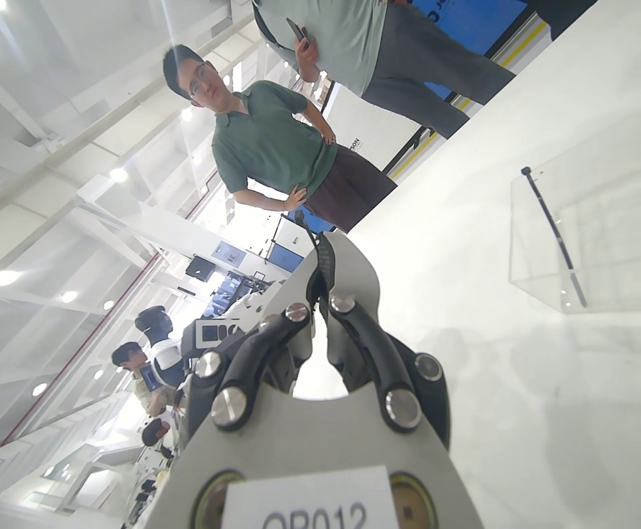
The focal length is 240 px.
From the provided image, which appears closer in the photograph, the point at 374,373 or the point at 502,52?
the point at 374,373

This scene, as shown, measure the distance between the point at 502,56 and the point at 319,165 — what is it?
64.11 inches

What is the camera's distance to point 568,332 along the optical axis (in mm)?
138

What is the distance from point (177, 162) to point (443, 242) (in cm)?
448.8

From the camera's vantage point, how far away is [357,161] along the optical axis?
3.378 ft

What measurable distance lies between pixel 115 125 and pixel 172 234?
1.504 metres

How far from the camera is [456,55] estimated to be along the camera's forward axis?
32.74 inches

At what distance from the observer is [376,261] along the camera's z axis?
447 millimetres

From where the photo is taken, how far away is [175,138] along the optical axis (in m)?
3.491

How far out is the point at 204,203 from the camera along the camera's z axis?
14.506 ft

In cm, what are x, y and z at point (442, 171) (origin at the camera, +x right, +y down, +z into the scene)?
(19.2, -13.3, 37.3)

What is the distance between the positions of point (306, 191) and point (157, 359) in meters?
1.258

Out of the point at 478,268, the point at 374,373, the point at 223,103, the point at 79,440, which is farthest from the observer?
the point at 79,440

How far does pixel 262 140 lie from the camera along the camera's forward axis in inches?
35.76

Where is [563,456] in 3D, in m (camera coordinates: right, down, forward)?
(0.123, 0.105, 0.114)

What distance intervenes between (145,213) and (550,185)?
162.58 inches

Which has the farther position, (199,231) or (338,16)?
(199,231)

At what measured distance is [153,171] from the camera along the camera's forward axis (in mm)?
3467

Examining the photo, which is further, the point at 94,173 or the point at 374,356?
the point at 94,173

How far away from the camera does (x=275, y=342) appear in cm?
7.6

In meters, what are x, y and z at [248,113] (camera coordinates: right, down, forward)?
(-0.308, -0.565, 0.918)

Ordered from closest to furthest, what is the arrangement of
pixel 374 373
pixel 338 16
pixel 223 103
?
pixel 374 373 → pixel 338 16 → pixel 223 103

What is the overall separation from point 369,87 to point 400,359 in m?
1.152
